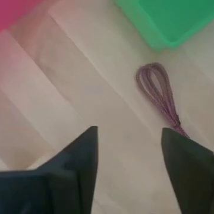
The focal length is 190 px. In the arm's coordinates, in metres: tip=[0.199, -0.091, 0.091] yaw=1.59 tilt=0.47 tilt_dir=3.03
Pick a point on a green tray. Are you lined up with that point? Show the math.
Green tray: pixel (175, 18)
Where the gripper would land: (116, 132)
Gap right in the picture ≈ 0.067 m
Gap up in the picture ≈ 0.130 m
Picture right, in the arm's axes = (cos(yaw), sin(yaw)) = (cos(1.59), sin(1.59)) = (-0.019, 1.000)
Picture up, in the arm's axes = (-sin(yaw), cos(yaw)) = (-1.000, -0.019)
Move = gap right · picture right + gap up · picture up = 0.067 · (-0.019, 1.000) + 0.130 · (-1.000, -0.019) = (-0.131, 0.065) m
Goal = tip + move = (0.199, -0.091) + (-0.131, 0.065) = (0.068, -0.026) m
Distance to move = √((-0.131)² + 0.065²) = 0.146 m
Lined up (within 0.02 m)? 0.146 ≥ 0.02, so no
